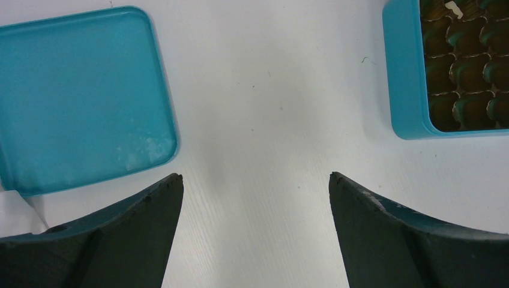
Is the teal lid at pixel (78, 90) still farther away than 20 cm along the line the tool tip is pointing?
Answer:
no
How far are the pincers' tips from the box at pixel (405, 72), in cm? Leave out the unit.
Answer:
24.0
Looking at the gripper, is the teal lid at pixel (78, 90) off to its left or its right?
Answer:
left
